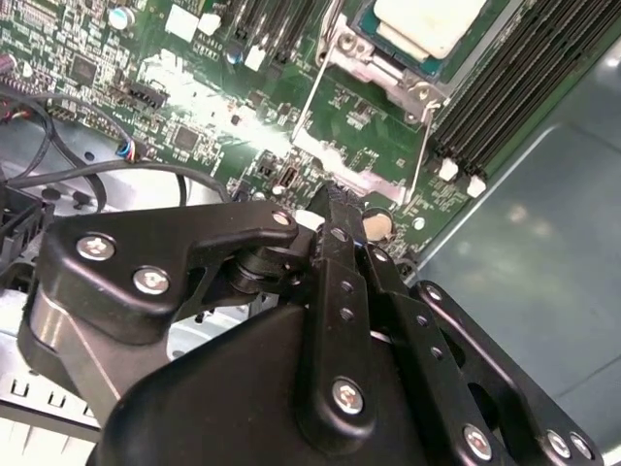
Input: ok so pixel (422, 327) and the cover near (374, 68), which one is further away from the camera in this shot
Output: The cover near (374, 68) is further away.
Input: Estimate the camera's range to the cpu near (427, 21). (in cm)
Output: About 17.4 cm from the camera.
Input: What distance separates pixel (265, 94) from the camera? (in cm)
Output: It's 20.0 cm away.
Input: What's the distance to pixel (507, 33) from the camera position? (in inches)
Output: Pixel (507, 33) sits about 7.2 in away.
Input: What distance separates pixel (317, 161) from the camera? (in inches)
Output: Its depth is about 8.7 in.
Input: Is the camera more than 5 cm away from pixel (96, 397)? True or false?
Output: true
